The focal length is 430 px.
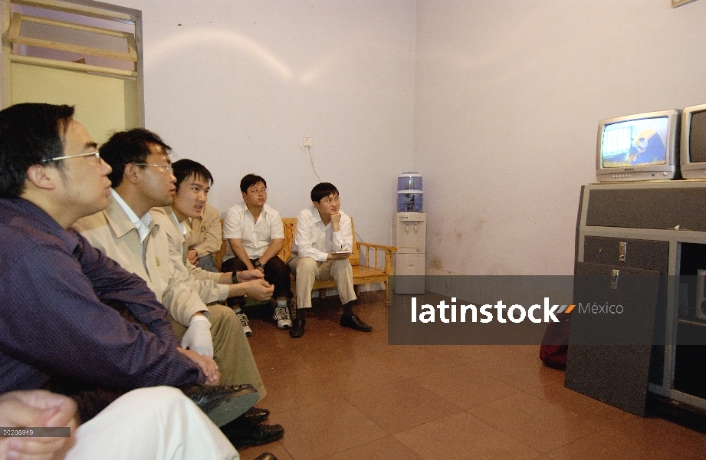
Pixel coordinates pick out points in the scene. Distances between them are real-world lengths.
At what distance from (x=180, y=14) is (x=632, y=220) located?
147 inches

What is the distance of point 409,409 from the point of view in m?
2.06

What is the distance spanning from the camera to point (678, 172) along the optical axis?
82.1 inches

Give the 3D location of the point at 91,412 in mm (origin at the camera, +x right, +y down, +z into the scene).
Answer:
(-620, 434, 1010)

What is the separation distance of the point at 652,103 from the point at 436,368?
7.46ft

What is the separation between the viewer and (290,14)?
13.8 ft

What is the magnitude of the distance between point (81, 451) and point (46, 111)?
82cm

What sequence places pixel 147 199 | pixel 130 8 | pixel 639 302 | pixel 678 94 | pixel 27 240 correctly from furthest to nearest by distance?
pixel 130 8, pixel 678 94, pixel 639 302, pixel 147 199, pixel 27 240

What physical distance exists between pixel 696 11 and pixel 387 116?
2812mm

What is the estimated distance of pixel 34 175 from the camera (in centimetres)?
103

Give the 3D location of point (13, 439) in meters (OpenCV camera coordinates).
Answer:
(-0.54, 0.34, 0.68)

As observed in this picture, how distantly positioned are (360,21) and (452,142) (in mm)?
1656

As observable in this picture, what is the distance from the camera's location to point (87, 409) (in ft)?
3.30

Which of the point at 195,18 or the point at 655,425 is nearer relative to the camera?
the point at 655,425

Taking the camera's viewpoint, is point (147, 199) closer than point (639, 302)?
Yes

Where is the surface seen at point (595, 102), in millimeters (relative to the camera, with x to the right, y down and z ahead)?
(1810, -954, 3180)

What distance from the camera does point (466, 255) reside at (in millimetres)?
4355

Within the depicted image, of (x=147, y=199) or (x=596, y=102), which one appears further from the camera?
(x=596, y=102)

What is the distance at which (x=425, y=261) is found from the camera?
489 cm

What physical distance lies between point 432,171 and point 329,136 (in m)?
1.21

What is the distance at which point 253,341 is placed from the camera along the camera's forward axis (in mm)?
3117

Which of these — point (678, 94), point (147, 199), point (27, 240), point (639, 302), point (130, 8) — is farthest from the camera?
point (130, 8)

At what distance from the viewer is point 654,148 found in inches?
83.4
